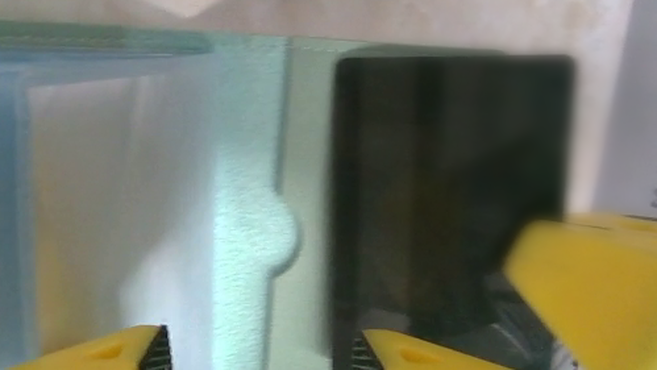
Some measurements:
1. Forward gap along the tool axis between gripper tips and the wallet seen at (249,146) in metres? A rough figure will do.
0.06 m
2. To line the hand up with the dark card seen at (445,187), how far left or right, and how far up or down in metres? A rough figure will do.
right: 0.04 m, then up: 0.01 m
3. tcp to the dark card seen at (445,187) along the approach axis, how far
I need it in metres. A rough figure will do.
0.04 m
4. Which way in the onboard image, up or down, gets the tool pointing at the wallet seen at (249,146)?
up
